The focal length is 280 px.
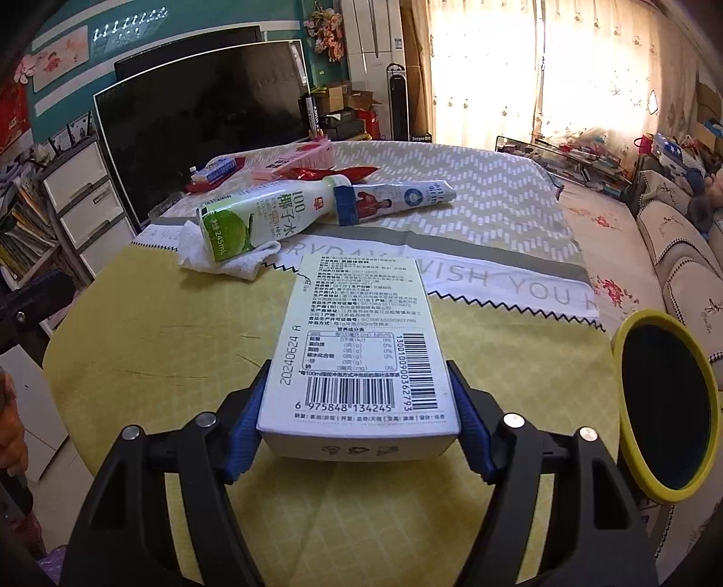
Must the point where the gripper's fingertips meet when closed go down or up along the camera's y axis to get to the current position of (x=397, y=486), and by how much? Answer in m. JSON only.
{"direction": "down", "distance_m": 0.055}

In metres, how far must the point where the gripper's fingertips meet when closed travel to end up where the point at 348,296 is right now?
0.04

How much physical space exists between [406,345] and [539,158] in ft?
8.26

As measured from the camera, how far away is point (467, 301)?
18.4 cm

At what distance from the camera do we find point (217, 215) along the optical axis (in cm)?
19.7

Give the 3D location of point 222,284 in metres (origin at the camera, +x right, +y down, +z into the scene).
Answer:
(-0.120, -0.010, 0.225)

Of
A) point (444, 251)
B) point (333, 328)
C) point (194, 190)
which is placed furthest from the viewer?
point (194, 190)

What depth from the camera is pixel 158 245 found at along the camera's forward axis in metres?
0.30

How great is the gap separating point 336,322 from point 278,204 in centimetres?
14.7

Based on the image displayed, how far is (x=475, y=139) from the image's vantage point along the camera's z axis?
7.300 feet

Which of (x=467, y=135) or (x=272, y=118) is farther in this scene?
(x=467, y=135)

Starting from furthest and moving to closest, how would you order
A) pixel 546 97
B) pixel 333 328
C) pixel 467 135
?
pixel 467 135 → pixel 546 97 → pixel 333 328

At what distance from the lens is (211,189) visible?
41.2 centimetres

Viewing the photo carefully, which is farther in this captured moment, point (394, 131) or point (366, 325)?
point (394, 131)

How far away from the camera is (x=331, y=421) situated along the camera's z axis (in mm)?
85

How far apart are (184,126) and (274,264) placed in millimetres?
1575

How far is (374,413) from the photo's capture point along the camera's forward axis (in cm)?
8.8

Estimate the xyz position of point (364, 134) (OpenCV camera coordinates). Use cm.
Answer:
(4.7, -131.0, 198.8)

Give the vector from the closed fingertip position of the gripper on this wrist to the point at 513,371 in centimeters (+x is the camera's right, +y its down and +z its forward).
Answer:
(9.0, 0.9, 1.4)

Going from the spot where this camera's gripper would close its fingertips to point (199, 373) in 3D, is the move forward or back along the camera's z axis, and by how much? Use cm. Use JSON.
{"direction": "forward", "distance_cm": 3.3}

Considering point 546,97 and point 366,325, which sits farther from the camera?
point 546,97

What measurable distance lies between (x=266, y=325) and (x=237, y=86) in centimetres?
183.1

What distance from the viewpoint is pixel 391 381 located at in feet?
0.32

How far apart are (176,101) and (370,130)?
157.4 centimetres

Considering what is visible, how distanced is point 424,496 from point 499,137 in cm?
272.5

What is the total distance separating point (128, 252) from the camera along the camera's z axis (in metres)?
0.31

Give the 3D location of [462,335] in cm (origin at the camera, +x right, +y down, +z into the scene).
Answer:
(6.5, 2.5, 16.6)
